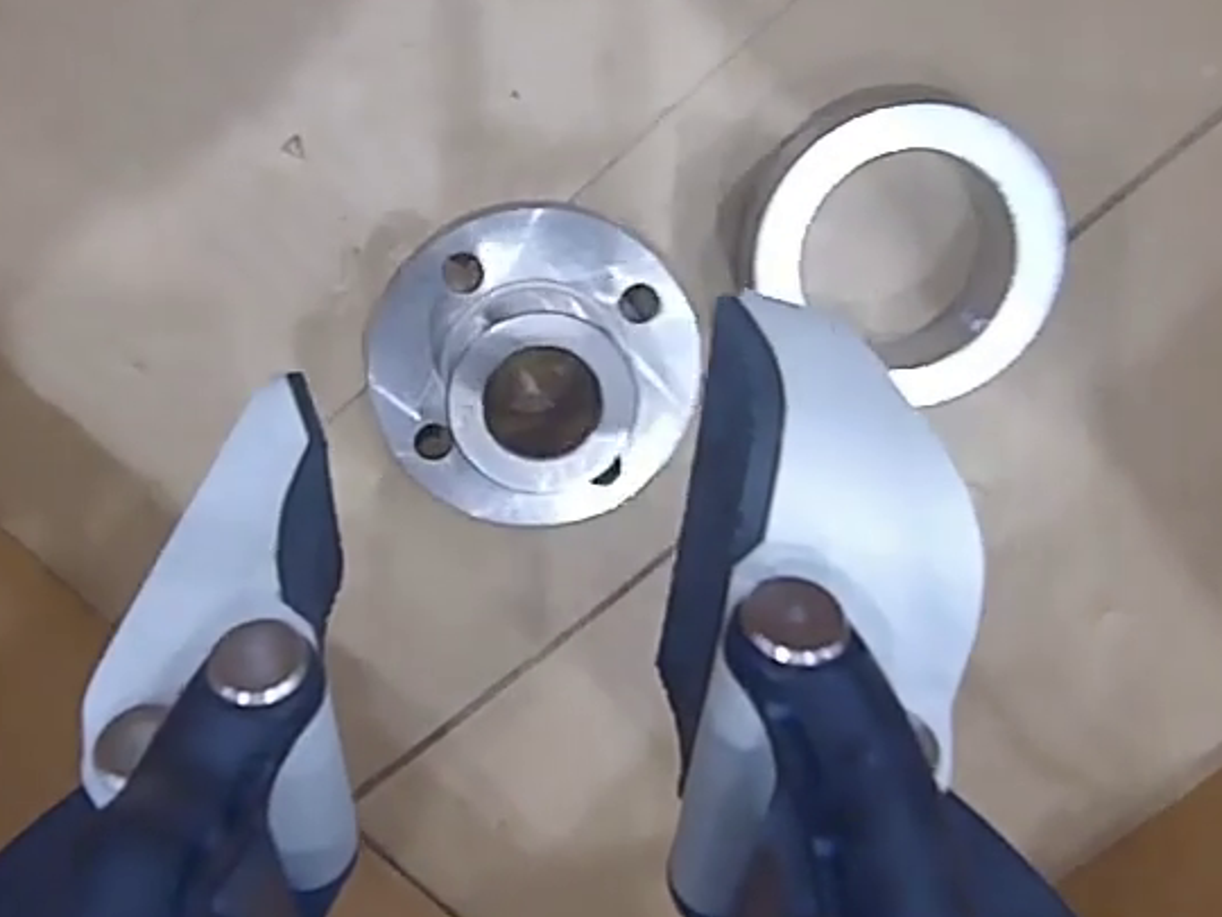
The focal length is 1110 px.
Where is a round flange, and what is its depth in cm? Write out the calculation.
Position in the image: (528, 363)
Edges: (534, 204), (534, 524)
Size in pixels = 524 - 204 = 320 px
True size ~ 5.5 cm
Distance from the camera = focal length * true size / size in pixels = 1110 * 5.5 / 320 = 19.1 cm
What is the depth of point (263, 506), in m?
0.102
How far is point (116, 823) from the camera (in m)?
0.076
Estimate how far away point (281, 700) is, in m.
0.085
